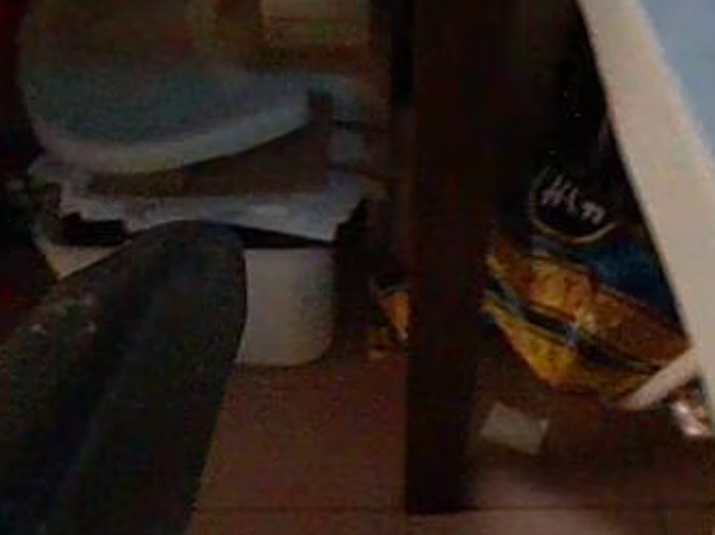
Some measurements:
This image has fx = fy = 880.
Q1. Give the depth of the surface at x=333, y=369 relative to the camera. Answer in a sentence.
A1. From the viewpoint of this photo, the surface at x=333, y=369 is 102.1 centimeters away.

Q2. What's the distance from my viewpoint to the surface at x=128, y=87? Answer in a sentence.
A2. Measured from the camera, the surface at x=128, y=87 is 93.7 centimeters away.

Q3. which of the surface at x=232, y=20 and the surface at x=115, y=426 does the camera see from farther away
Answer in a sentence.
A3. Comparing the surface at x=232, y=20 with the surface at x=115, y=426, the object at greater depth is the surface at x=232, y=20.

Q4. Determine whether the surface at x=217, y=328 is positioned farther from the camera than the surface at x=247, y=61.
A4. no

